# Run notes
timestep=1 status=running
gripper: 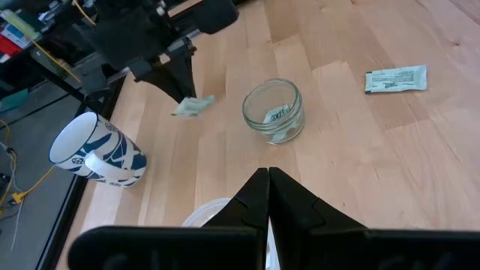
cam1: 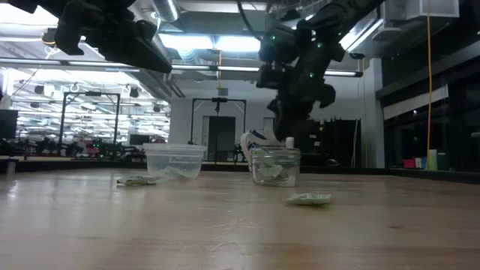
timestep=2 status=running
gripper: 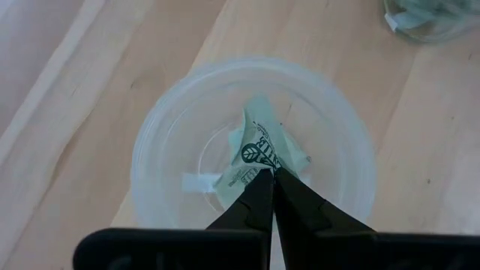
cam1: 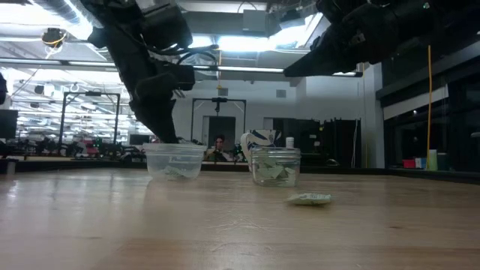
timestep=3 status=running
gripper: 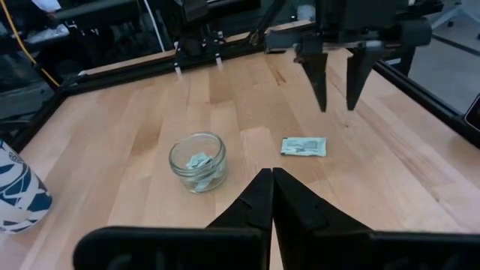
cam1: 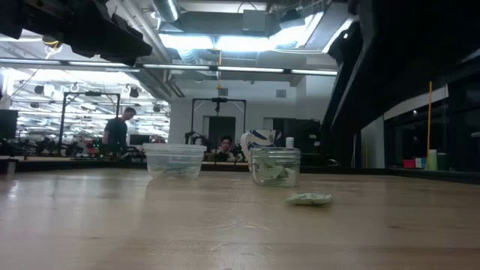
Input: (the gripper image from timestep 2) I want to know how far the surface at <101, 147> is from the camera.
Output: 15.9 centimeters
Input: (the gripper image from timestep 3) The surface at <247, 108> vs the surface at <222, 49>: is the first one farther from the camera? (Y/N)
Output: N
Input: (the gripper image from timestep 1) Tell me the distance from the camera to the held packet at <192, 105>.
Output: 29.9 centimeters
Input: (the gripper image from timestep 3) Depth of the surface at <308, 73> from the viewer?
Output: 30.5 centimeters
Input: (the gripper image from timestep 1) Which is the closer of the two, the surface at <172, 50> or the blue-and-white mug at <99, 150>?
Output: the surface at <172, 50>
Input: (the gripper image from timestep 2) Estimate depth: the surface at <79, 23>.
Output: 17.2 centimeters
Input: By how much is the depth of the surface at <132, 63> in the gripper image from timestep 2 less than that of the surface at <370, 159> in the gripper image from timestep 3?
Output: 14.1 centimeters
